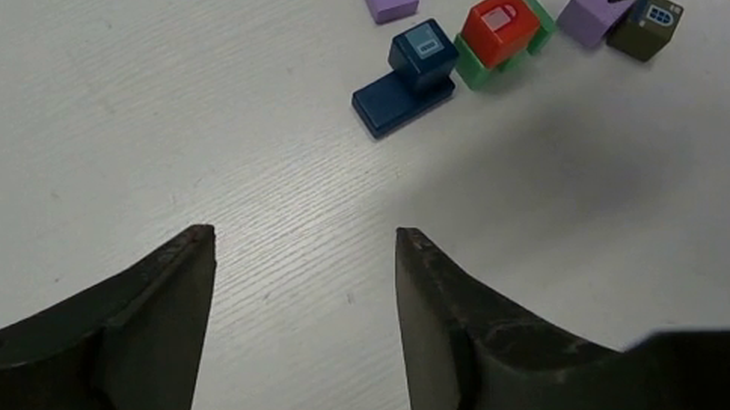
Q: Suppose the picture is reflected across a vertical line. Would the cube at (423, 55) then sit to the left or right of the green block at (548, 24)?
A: right
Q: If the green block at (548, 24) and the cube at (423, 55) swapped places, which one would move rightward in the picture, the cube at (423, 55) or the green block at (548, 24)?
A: the cube
